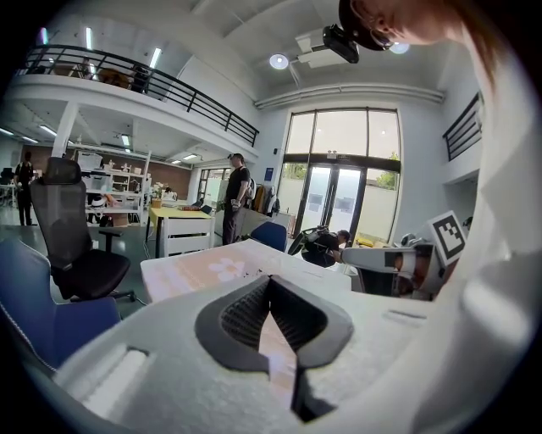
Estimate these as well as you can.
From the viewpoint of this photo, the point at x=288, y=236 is 385 cm away.
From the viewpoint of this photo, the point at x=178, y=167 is 598 cm away.
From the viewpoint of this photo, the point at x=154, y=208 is 128 cm away.
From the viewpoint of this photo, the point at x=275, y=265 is 63 cm away.
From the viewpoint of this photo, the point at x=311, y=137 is 376 cm away.
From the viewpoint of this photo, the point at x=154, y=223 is 110 cm away.
